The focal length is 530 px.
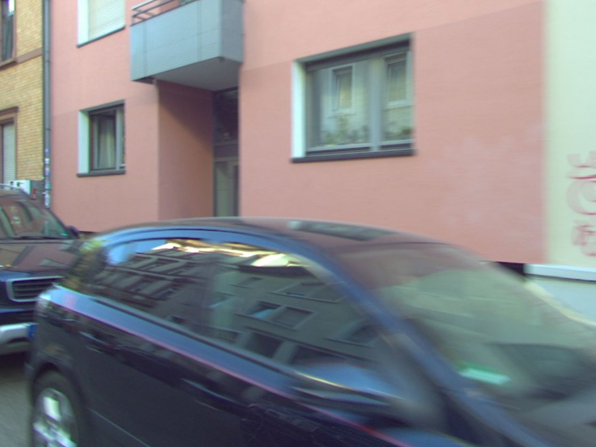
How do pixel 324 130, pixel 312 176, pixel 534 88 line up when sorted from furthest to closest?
pixel 324 130, pixel 312 176, pixel 534 88

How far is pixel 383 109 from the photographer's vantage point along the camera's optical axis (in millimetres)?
6594

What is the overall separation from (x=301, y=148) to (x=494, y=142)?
2.72 m

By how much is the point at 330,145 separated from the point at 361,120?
0.53m

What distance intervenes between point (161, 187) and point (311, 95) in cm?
347

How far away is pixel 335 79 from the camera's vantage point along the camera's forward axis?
25.0 ft

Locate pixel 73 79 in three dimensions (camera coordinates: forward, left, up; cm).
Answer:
(1134, 491, 305)

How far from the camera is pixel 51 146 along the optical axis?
11.9 metres

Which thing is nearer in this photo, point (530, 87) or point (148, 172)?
point (530, 87)

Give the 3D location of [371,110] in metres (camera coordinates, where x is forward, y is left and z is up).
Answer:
(7.14, -1.00, 1.49)

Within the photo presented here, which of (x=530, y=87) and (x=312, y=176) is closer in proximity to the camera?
(x=530, y=87)

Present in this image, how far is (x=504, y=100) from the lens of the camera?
542 cm

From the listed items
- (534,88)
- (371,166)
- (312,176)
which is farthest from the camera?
(312,176)

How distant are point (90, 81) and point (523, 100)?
8722 mm

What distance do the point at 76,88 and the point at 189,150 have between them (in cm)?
345

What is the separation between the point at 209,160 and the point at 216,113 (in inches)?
36.2

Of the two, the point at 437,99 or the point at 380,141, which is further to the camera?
the point at 380,141

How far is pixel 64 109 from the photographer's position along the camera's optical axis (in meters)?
11.5

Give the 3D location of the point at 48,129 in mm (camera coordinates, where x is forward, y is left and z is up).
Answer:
(11770, 5645, 2063)

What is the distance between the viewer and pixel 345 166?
22.0 feet

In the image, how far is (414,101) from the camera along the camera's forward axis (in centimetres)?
678

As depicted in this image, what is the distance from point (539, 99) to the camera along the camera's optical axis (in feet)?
17.1

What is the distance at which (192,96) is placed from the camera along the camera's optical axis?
9803 millimetres
